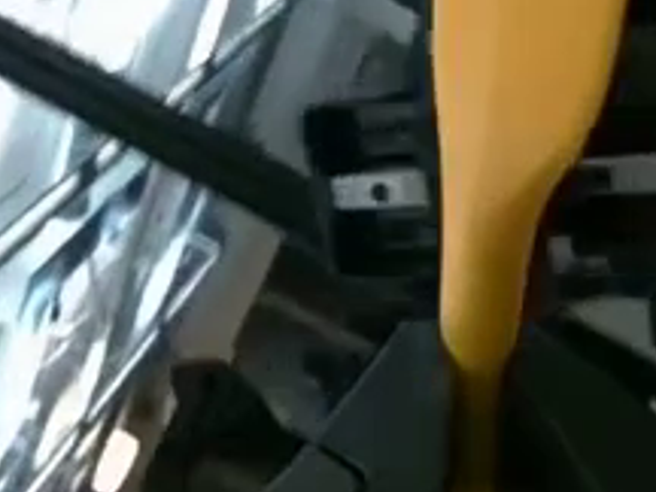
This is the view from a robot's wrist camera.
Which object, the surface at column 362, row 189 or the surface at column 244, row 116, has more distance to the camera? The surface at column 244, row 116
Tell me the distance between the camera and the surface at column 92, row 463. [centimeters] 533.1 cm
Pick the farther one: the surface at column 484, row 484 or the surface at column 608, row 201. The surface at column 608, row 201
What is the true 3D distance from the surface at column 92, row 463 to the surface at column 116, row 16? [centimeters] 235.5 cm
